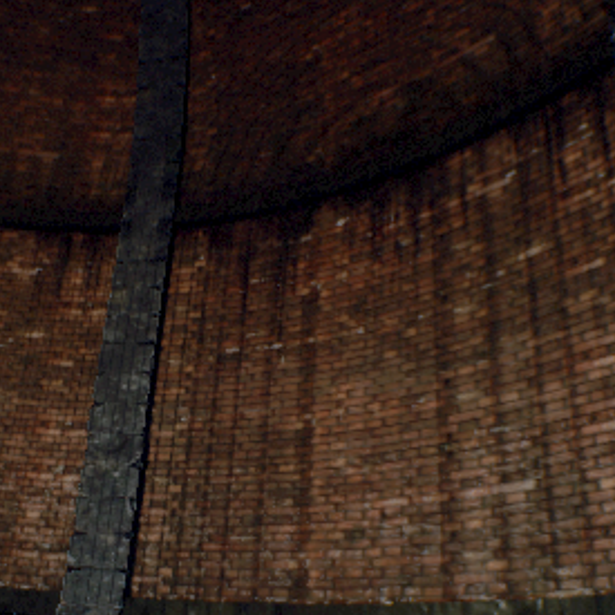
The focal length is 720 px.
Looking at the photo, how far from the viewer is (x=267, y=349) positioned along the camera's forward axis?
319 inches

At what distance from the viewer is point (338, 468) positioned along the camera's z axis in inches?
277

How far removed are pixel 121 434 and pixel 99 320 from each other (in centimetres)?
172

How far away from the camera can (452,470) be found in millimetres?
6527

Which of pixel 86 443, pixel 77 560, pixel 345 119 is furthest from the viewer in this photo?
pixel 345 119

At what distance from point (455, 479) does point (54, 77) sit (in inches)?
308

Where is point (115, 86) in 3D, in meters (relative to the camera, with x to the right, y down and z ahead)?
(-2.74, -3.01, 10.42)

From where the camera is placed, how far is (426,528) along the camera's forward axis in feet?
20.8

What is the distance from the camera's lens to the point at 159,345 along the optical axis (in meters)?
8.41

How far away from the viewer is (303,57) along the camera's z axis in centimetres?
1006

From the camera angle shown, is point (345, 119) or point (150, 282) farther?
point (345, 119)

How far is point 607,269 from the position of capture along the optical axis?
6.69 metres

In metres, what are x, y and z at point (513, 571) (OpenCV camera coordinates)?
(1.59, 2.10, 5.80)

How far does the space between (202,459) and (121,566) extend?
144 cm

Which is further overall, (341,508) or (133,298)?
(133,298)

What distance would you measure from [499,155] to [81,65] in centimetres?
590

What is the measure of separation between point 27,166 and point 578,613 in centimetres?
838

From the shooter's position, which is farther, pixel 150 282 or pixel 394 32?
pixel 394 32

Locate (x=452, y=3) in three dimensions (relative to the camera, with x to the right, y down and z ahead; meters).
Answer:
(1.45, -3.22, 9.29)

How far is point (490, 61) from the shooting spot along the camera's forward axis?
343 inches

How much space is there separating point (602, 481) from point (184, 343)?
455 cm

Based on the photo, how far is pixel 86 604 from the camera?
6510 millimetres

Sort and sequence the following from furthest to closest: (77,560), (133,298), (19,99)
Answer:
(19,99), (133,298), (77,560)
